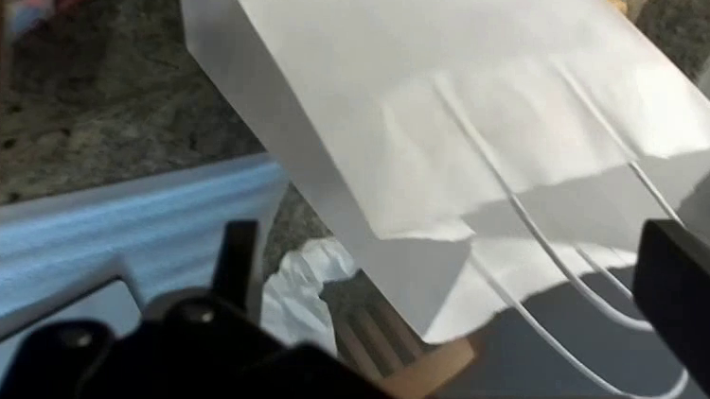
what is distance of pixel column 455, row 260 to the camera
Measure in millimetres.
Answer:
Roughly 376 mm.
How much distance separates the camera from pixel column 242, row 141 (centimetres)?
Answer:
Roughly 63.8 cm.
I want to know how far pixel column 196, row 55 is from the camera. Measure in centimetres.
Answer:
Roughly 52.0 cm.
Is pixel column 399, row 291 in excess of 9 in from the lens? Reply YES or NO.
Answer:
YES.
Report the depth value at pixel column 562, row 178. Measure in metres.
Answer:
Roughly 0.366 m.
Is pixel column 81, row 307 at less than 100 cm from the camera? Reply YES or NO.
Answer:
YES.
